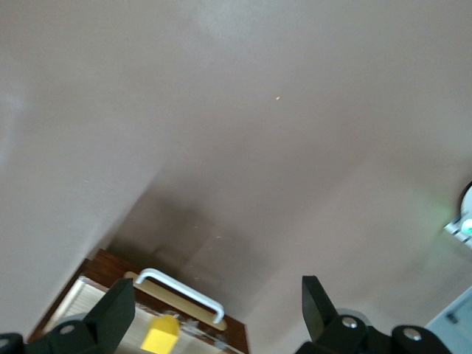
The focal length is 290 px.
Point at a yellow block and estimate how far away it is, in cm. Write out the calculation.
Location: (161, 338)
Endpoints: (149, 329), (176, 340)
Size in pixels = sqrt((176 - 149)^2 + (340 - 329)^2) = 29 px
Physical size ≈ 5.3 cm
Depth = focal length * physical size / size in pixels = 290 * 5.3 / 29 = 53.0 cm
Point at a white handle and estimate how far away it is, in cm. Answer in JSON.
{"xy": [148, 272], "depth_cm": 47.2}
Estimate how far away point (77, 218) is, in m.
0.588
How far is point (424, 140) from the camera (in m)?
0.583
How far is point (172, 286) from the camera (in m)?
0.480
